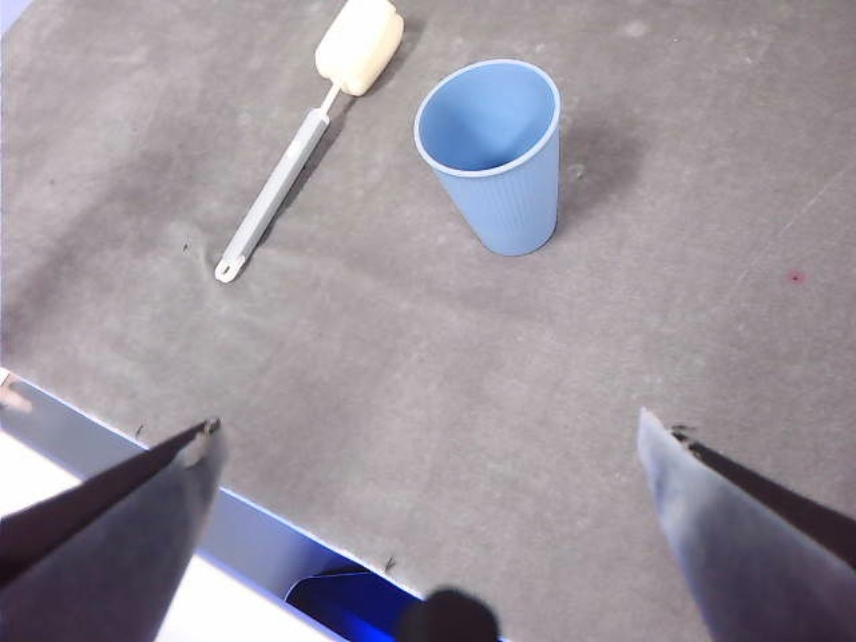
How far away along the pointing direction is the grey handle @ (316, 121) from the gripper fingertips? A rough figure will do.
approximately 16 inches
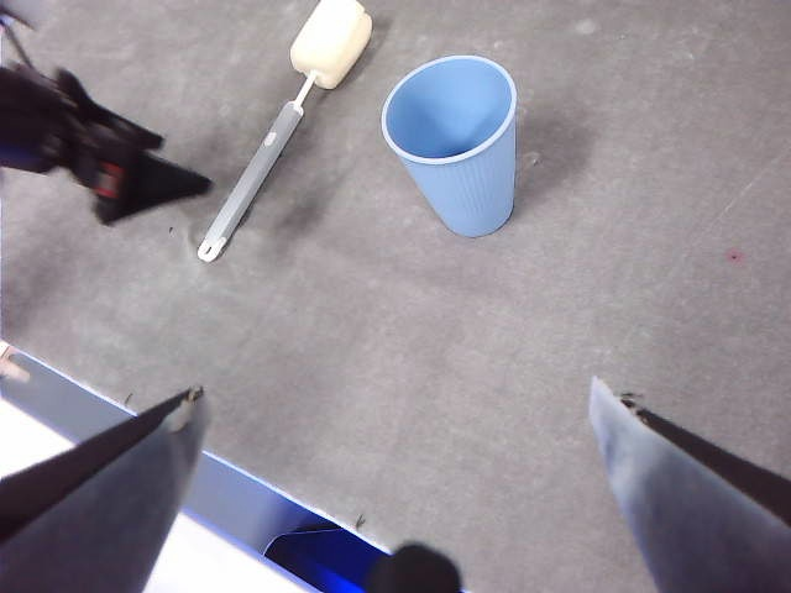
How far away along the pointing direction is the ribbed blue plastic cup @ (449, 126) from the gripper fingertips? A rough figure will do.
approximately 12 inches
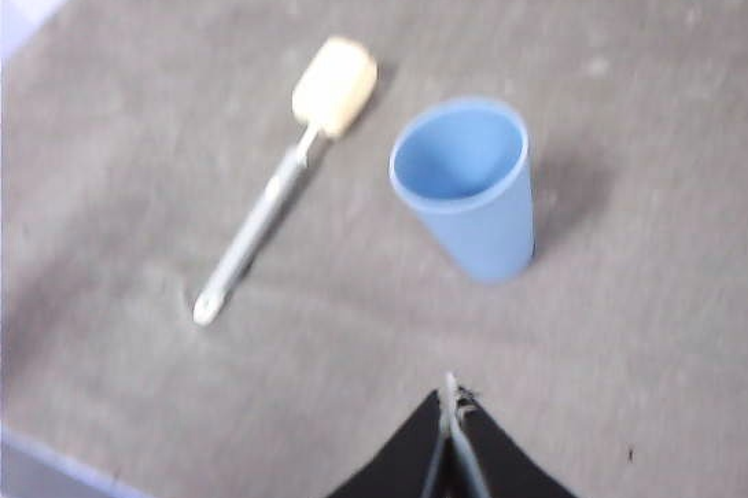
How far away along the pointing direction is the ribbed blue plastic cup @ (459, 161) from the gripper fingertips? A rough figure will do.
approximately 12 inches
